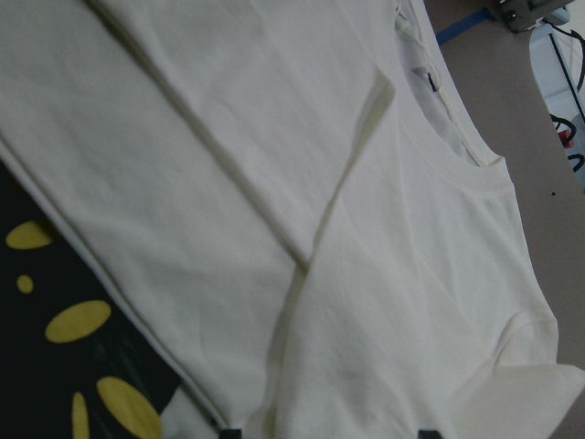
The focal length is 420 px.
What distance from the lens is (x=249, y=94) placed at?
0.637 feet

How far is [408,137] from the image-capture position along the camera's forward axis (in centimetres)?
27.3

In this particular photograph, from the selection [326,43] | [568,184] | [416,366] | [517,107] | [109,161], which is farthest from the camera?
[568,184]

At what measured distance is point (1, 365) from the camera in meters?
0.12

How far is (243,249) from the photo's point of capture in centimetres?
17.6

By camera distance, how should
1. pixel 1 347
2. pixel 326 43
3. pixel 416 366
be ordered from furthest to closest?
pixel 326 43, pixel 416 366, pixel 1 347

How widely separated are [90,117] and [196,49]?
0.188 ft

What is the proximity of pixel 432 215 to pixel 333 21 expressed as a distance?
13.4 cm

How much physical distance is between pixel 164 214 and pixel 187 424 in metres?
0.08

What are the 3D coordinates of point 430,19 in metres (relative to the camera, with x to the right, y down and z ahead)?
(0.105, -0.153, 0.325)

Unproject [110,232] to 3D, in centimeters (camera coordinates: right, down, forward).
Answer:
(-6.2, 0.5, 14.3)

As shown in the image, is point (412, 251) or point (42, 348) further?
point (412, 251)

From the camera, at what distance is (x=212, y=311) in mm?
162

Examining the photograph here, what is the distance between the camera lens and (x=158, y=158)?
6.32 inches

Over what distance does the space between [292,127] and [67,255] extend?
0.382 feet

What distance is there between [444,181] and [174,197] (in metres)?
0.20

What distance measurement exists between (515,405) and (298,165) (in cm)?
18.8

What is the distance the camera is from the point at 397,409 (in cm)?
18.1

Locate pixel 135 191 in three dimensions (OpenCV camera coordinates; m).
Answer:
(-0.057, -0.010, 0.152)

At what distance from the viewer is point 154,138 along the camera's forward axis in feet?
0.53

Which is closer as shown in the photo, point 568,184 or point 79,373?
point 79,373

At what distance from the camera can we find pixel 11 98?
0.437 ft
